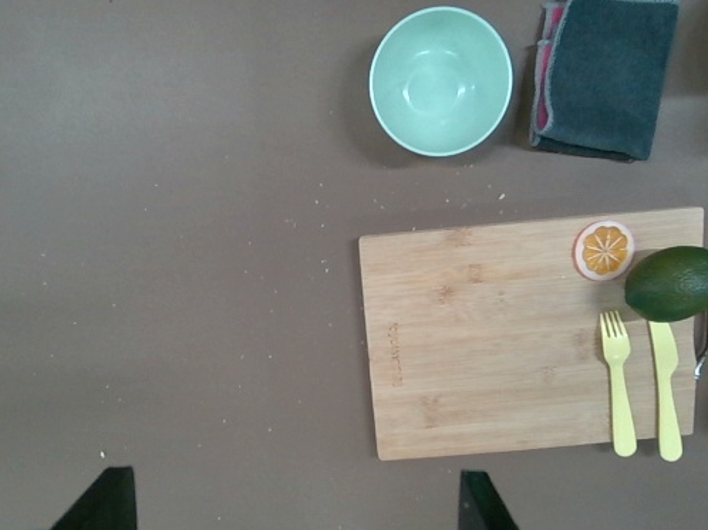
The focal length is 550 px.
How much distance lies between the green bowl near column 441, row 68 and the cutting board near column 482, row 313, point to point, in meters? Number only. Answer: 0.23
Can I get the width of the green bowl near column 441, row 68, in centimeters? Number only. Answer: 12
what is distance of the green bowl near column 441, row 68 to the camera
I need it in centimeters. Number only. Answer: 49
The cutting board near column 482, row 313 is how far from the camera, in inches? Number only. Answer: 21
